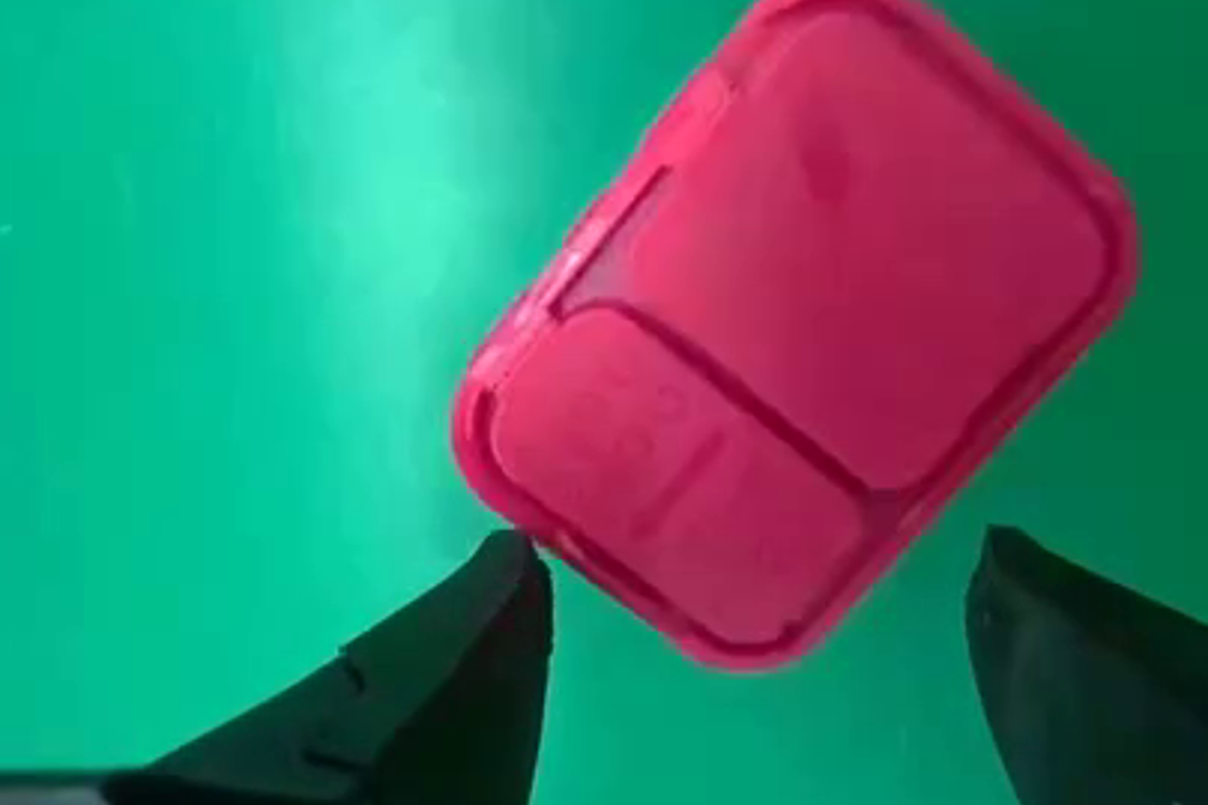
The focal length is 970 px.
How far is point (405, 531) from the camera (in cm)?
17.8
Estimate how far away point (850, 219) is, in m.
0.088
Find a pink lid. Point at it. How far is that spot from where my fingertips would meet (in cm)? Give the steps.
Where the fingertips would meet: pixel (756, 582), depth ≈ 11.0 cm
Pink lid: pixel (841, 273), depth ≈ 8.9 cm
Forward = object depth − fingertip depth = 8.9 − 11.0 = -2.1 cm
Right of the fingertips ≈ 0.6 cm
Down from the fingertips ≈ -3.2 cm
Distance = √(forward² + right² + down²) = √((-2.1)² + 0.6² + (-3.2)²) = 3.9 cm
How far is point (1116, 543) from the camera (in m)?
0.182
